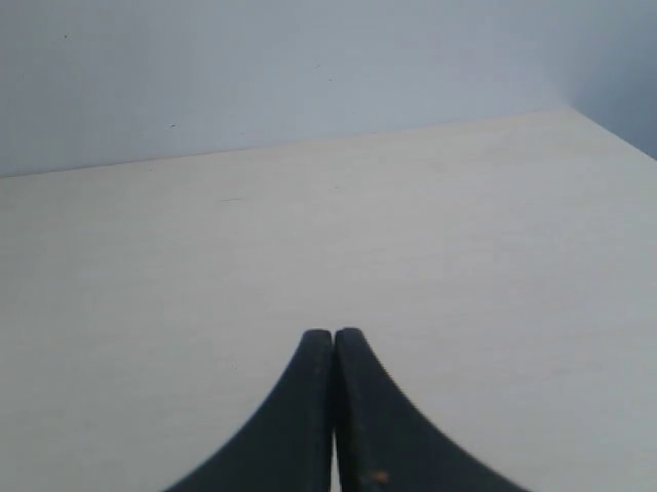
<question>At what distance from the camera does pixel (123,461) appear?</question>
<answer>Depth: 11.6 in.</answer>
<question>If you stretched a string from pixel (123,461) straight to pixel (358,163), how long would it be?</question>
<answer>The distance is about 15.9 in.</answer>
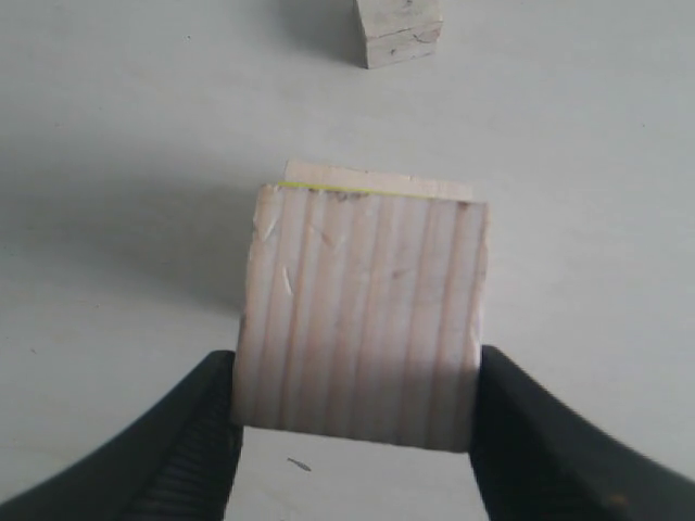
<question>At what distance from the camera does pixel (421,136) appear?</question>
<answer>Depth: 11.9 in.</answer>
<question>If you stretched a string from pixel (371,465) straight to pixel (133,307), how long would it be?</question>
<answer>The distance is about 6.3 in.</answer>
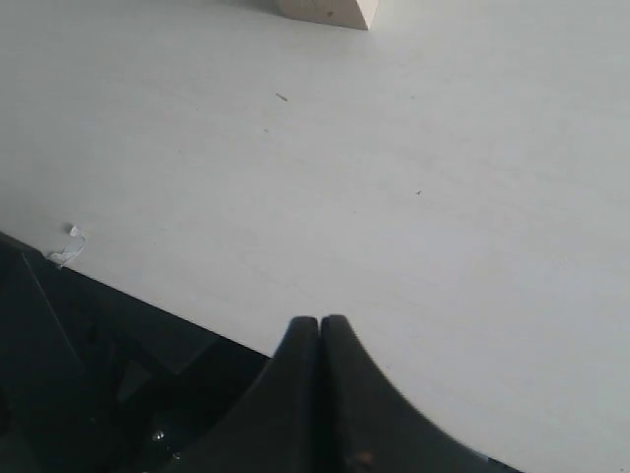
<question>At what distance from the camera does pixel (512,127) appear?</question>
<answer>Depth: 14.5 in.</answer>
<question>If you stretched a string from pixel (512,127) straight to pixel (54,329), how long would it be?</question>
<answer>The distance is about 17.5 in.</answer>
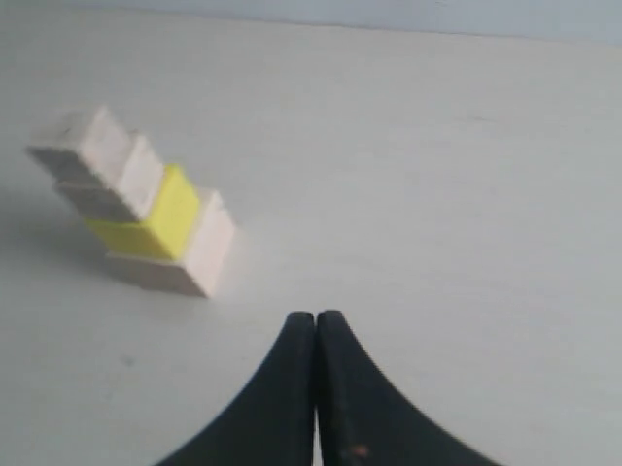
<question>At what distance from the camera does pixel (274,320) appear?</question>
<answer>Depth: 18.1 in.</answer>
<question>If you stretched a string from pixel (337,139) straight to pixel (426,382), how long would it be?</question>
<answer>The distance is about 11.2 in.</answer>
